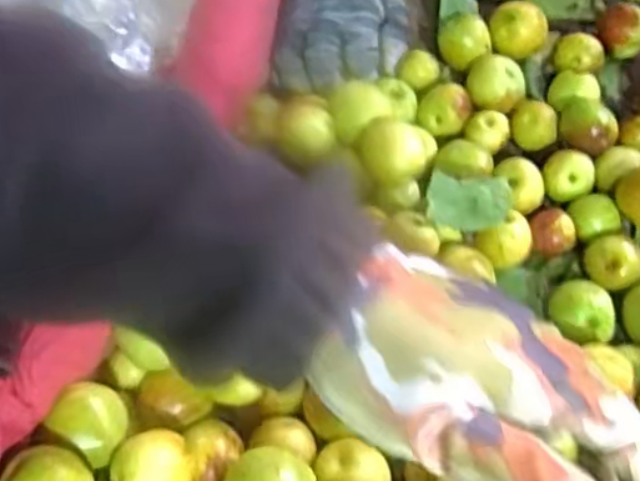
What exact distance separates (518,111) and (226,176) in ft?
1.032

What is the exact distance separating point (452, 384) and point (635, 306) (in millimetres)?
248

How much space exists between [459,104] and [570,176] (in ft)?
0.288

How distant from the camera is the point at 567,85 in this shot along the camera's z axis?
1.661 ft

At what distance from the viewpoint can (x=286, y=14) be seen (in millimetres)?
527

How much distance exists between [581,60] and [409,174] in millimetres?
167

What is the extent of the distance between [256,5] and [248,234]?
274mm

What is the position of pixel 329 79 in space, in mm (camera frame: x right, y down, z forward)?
(7, -107, 500)

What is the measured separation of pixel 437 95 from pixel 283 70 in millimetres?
105

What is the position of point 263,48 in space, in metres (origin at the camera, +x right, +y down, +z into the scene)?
(-0.035, -0.121, 0.479)

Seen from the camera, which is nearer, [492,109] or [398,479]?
[398,479]

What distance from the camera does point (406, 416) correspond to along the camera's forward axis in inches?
9.41

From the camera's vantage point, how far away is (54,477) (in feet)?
1.148

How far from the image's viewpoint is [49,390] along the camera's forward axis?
371 millimetres

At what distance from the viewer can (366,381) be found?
0.797 ft

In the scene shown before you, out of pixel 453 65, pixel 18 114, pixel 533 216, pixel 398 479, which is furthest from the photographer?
pixel 453 65

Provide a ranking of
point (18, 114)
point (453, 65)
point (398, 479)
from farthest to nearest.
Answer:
point (453, 65), point (398, 479), point (18, 114)

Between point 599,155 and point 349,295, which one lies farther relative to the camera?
point 599,155

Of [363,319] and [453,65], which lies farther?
[453,65]

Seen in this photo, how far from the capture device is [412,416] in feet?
0.782

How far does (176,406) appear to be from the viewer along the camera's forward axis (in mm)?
418

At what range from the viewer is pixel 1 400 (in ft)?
1.169

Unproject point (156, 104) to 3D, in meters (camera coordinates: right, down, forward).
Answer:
(-0.053, -0.045, 0.251)
